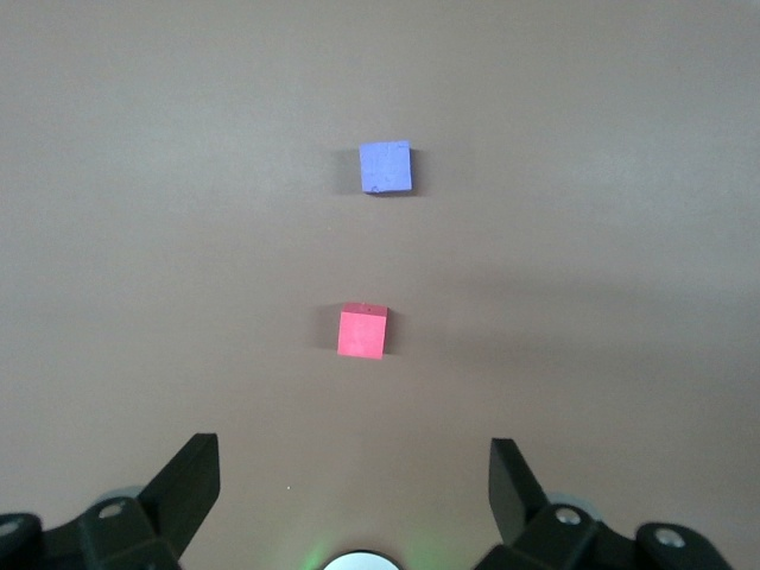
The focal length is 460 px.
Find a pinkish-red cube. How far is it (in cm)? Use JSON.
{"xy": [362, 321], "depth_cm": 60.6}
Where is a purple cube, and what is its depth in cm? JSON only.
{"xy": [386, 160], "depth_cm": 57.0}
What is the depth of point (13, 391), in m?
0.695
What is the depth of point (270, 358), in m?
0.677
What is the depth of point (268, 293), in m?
0.661
